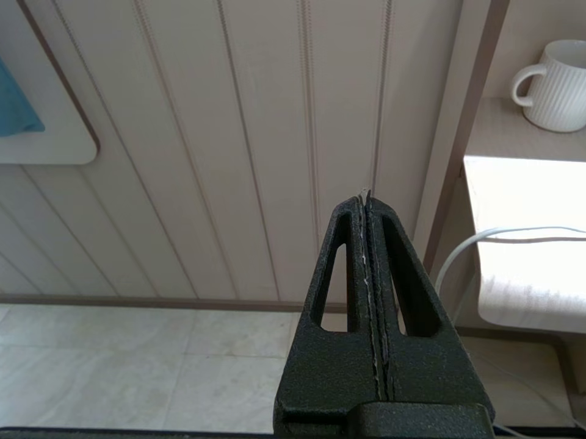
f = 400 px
Which object has the greater depth, point (137, 283) or point (5, 106)? Reply in plain English.
=> Looks like point (137, 283).
If I'm looking through this camera, how far away is point (261, 278)? Reply in plain English.
=> Its depth is about 104.8 cm.
Let me know the depth of point (572, 263). Reply in plain English.
=> I'd estimate 37.4 cm.
Could you check if point (525, 343) is closer to the camera than 64 cm? True or false?
=> False
So how far is point (33, 190) from point (261, 278)? Reply in plain English.
=> About 53.9 cm apart.
